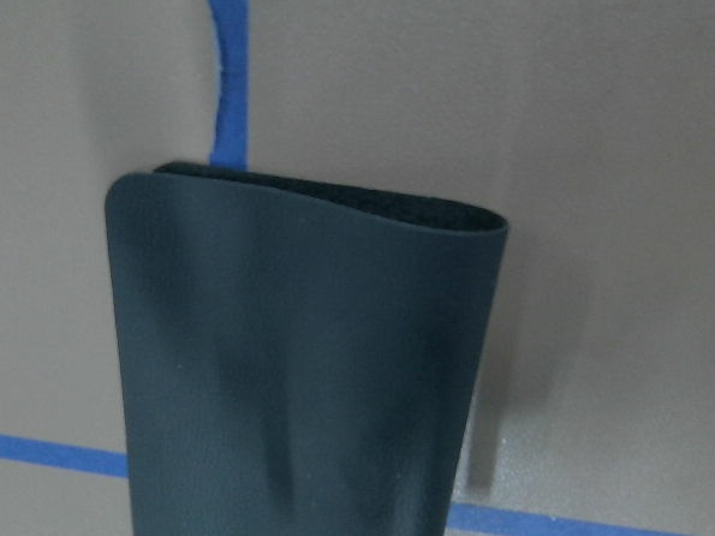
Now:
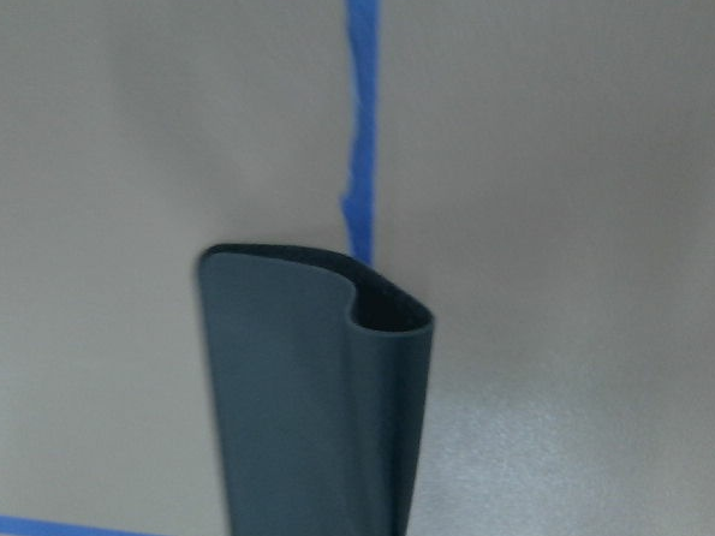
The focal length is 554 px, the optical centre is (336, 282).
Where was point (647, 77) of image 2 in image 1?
out of view
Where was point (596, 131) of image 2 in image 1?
out of view
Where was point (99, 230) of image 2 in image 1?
out of view
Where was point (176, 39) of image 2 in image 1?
out of view
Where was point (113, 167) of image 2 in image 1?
out of view
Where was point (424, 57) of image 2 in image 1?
out of view
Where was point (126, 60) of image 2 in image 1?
out of view
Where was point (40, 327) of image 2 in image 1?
out of view
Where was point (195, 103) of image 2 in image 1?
out of view
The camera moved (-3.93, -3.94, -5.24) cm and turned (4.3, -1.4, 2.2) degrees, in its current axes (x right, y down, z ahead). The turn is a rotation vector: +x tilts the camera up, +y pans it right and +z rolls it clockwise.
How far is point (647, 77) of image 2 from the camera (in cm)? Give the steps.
Same point in image 1: out of view, so can't triangulate
Depth ≈ 15.9 cm
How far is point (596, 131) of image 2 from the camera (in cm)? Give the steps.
Same point in image 1: out of view, so can't triangulate
Depth ≈ 16.6 cm
